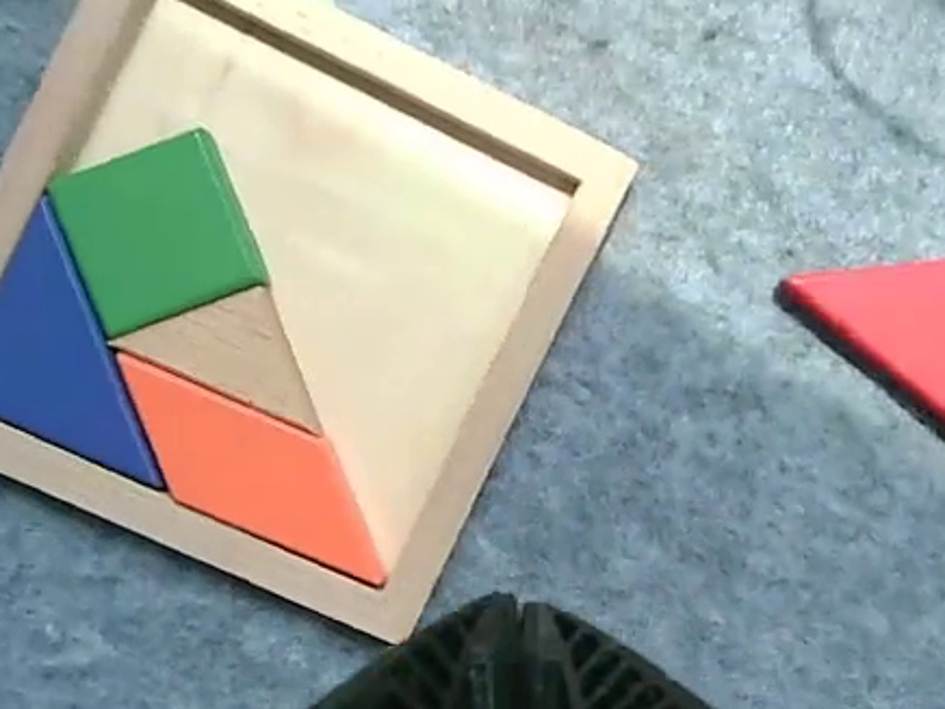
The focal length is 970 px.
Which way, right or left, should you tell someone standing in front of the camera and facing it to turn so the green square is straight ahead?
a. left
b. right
b
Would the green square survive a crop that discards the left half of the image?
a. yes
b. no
b
